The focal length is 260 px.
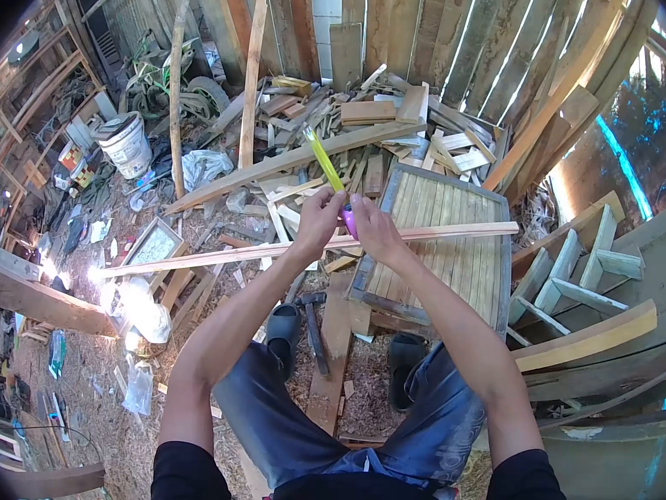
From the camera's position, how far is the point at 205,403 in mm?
246

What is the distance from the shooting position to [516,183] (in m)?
0.919

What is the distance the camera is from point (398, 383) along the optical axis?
681mm

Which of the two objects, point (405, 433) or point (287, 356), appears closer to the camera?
point (405, 433)

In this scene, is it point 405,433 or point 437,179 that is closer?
point 405,433

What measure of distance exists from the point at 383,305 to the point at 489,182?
23.83 inches

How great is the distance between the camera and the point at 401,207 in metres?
0.607

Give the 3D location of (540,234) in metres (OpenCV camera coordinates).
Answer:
(1.006, -0.086, 0.992)

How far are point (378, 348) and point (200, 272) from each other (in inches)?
27.39

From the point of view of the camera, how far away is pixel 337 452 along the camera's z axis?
393mm

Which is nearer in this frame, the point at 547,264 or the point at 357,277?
the point at 357,277

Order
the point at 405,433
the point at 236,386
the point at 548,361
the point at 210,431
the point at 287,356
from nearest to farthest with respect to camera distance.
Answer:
the point at 210,431 < the point at 236,386 < the point at 405,433 < the point at 548,361 < the point at 287,356

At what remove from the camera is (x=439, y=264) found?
531mm

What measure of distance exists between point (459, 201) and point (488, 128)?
81.2 centimetres

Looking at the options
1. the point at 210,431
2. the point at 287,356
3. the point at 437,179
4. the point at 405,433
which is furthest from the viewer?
the point at 287,356

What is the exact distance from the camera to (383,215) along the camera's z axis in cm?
39.1

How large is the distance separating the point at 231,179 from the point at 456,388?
3.400ft

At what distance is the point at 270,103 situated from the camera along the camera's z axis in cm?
109.8

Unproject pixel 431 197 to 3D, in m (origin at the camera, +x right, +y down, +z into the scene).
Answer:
(0.244, -0.134, 0.619)

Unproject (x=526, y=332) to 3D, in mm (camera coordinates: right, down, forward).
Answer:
(696, 293, 729)

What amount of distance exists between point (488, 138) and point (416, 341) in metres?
0.998

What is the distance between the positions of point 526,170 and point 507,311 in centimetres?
78.9

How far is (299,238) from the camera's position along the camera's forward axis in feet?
1.199
